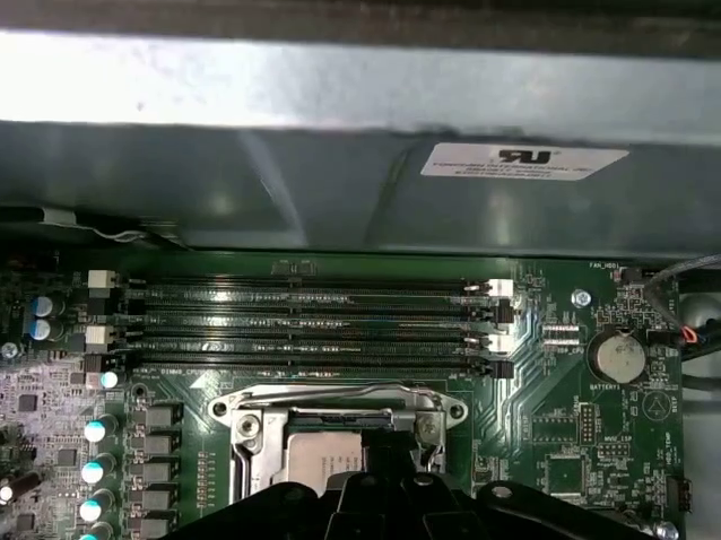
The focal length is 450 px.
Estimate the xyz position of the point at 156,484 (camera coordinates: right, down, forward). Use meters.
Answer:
(-0.079, 0.083, 0.171)

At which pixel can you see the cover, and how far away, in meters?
(253, 433), 0.169 meters

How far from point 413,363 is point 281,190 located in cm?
10.4

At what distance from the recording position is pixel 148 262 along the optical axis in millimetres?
178

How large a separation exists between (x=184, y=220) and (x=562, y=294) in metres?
0.150

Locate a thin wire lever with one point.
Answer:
[326, 392]

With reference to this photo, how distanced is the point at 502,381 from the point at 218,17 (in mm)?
176

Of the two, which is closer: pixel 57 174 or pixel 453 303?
pixel 57 174

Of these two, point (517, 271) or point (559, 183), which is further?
point (517, 271)

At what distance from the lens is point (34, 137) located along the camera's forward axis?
0.260 feet

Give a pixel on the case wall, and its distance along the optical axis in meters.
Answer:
(337, 168), 0.080 meters

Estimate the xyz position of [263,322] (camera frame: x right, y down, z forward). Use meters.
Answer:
(-0.038, 0.021, 0.177)

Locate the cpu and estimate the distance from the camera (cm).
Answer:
(319, 455), 16.8 cm

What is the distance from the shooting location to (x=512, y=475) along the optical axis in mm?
178

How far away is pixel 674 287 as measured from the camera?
188 mm

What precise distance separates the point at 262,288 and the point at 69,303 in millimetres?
77

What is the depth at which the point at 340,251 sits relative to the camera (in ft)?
0.598

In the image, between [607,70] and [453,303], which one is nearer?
[607,70]

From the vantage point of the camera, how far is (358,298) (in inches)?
7.06

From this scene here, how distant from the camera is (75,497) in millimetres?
171

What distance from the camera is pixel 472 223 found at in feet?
0.409
